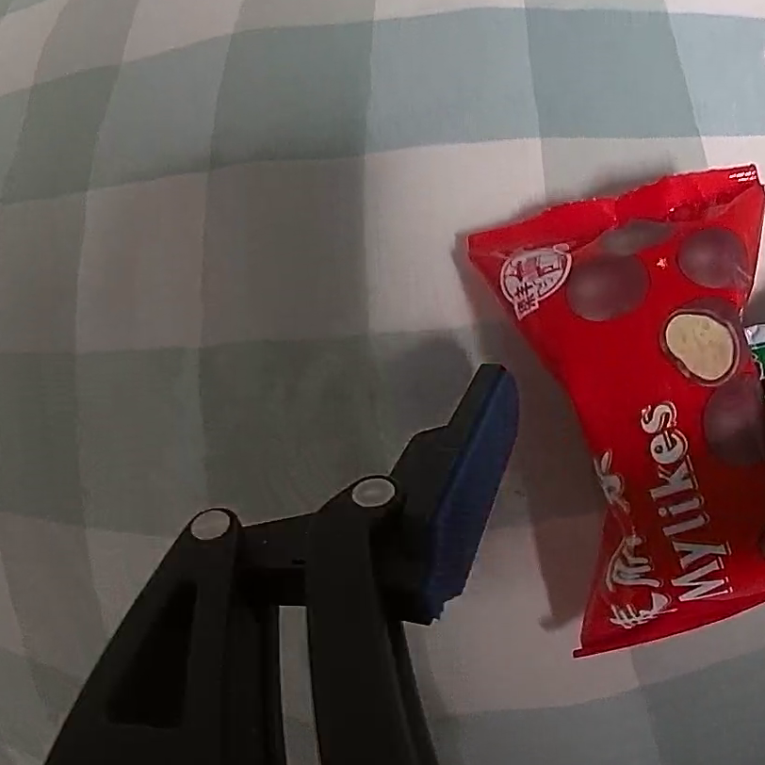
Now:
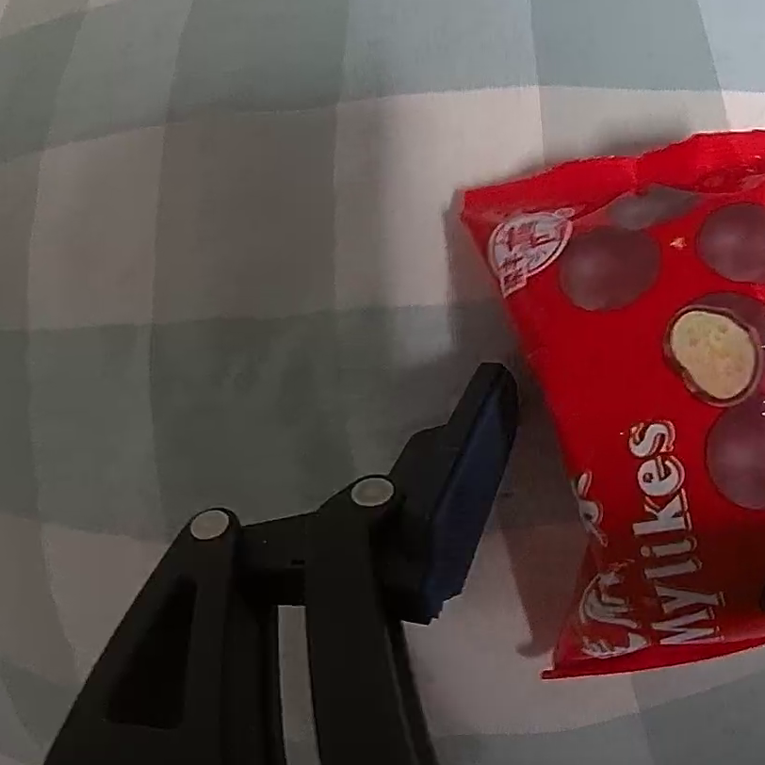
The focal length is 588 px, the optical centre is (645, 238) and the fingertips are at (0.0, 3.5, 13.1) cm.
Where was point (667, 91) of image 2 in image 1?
[653, 139]
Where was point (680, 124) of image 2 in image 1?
[667, 168]
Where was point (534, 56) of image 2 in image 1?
[535, 110]
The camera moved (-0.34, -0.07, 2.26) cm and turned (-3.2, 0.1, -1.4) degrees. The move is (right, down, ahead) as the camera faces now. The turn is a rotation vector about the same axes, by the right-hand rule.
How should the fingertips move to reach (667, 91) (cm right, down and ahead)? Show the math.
Same point in image 1: (653, 139)
Lens distortion: too large to triangulate
Depth by eye ≈ 15.9 cm
Right of the camera = (x − centre x) × depth / focal length = (667 − 645) × 15.9 / 588 = 0.6 cm
Down from the camera = (y − centre y) × depth / focal length = (91 − 238) × 15.9 / 588 = -4.0 cm
Offset = (right, down, depth) − fingertips = (0.6, -4.0, 15.9) − (0.0, 3.5, 13.1) = (0.6, -7.5, 2.8) cm
Between the fingers? no
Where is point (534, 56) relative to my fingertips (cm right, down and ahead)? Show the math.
Same point in image 1: (535, 110)
Lens distortion: too large to triangulate
Depth by eye ≈ 15.2 cm
Right of the camera ≈ -3.0 cm
Down from the camera ≈ -4.9 cm
Offset = (right, down, depth) − fingertips = (-3.0, -4.9, 15.2) − (0.0, 3.5, 13.1) = (-3.0, -8.4, 2.1) cm
Between the fingers? no
